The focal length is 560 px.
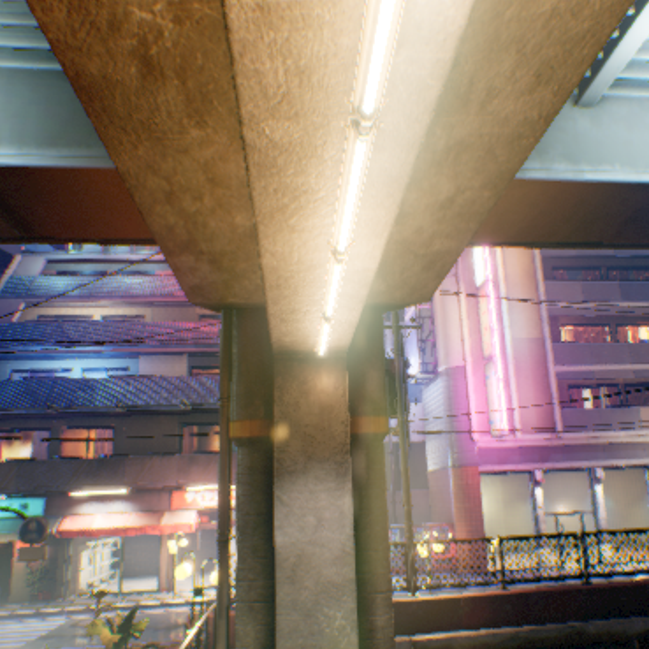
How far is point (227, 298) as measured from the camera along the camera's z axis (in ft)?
33.3

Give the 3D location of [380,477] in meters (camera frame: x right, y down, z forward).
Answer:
(1.19, 3.20, 11.43)

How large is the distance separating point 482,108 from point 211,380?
2106 cm

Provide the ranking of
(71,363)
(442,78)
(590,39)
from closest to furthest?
(442,78) < (590,39) < (71,363)

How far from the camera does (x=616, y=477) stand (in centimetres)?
3180

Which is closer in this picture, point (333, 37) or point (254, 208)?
point (333, 37)

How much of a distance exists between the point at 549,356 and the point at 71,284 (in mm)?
24056

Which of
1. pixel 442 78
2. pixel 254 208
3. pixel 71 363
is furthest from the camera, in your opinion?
pixel 71 363

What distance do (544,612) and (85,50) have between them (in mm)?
14351

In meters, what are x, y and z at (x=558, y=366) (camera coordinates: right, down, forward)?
(11.07, 2.04, 25.65)

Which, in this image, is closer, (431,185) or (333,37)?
(333,37)

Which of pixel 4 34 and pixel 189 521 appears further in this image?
pixel 189 521

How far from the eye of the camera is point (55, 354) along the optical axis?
26.2 m

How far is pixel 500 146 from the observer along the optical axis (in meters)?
5.91

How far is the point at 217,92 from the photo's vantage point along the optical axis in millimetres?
5142

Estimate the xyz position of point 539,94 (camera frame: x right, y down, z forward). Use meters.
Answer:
(1.98, -2.09, 5.14)

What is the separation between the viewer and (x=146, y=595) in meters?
22.3

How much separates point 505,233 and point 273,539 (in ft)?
23.8

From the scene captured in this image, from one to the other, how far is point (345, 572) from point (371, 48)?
9.32m

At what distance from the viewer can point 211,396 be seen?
79.2 feet

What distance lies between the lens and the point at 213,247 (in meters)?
8.15

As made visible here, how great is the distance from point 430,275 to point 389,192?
3941 millimetres

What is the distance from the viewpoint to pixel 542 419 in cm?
2505
